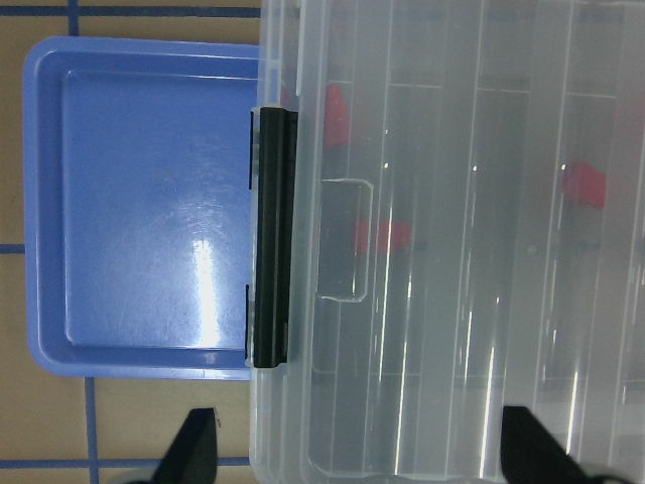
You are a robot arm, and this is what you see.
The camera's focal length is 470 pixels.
Going by the image alone, is the black latch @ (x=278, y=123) on the right or the left of the blue tray @ (x=137, y=197)?
right
Suppose the black latch doesn't move. Would the blue tray @ (x=137, y=197) have to travel farther from the camera or closer to the camera to reach it?
closer
On screen, must the black latch move down or up to reach the blue tray @ (x=137, y=197)?
down
